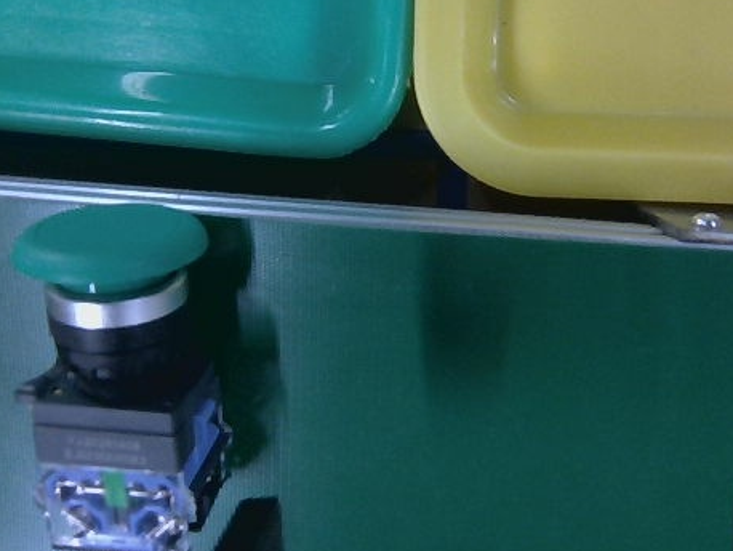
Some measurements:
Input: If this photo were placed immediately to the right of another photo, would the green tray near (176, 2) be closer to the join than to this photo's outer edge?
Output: yes
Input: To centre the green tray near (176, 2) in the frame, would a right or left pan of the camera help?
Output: left
